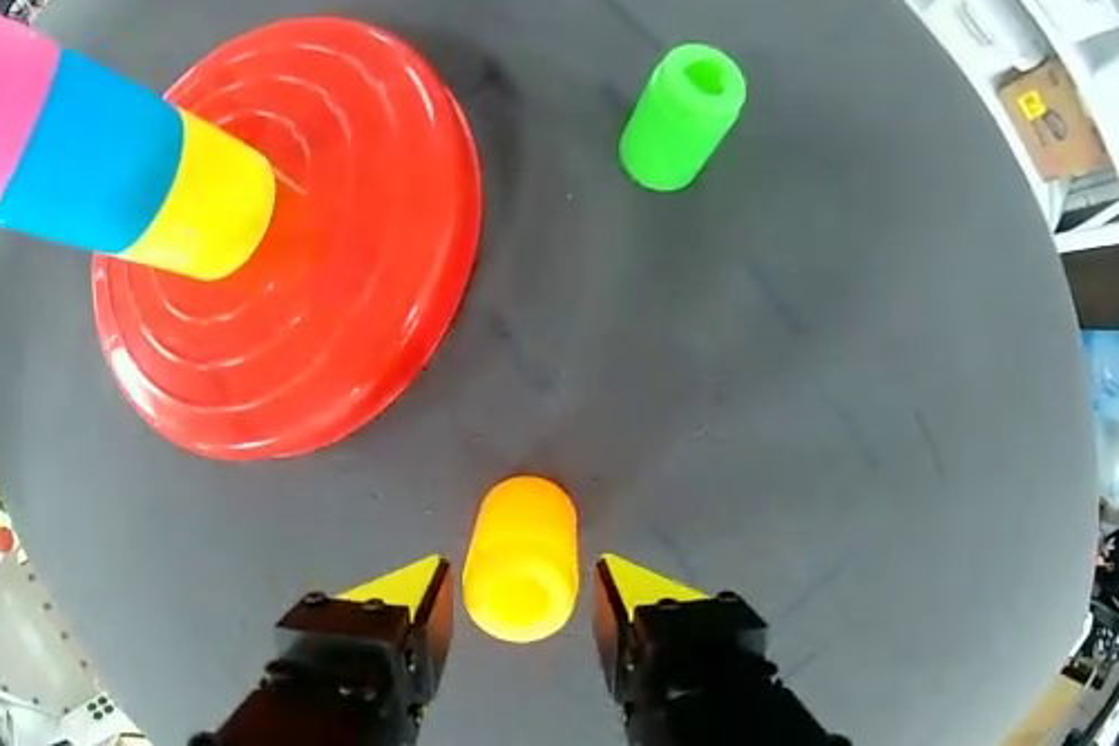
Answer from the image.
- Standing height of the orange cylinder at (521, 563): 0.053 metres
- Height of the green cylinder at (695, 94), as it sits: 0.050 metres
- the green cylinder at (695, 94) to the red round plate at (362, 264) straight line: 0.101 metres
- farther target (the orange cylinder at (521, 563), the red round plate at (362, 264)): The red round plate
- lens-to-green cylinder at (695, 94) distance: 0.093 metres
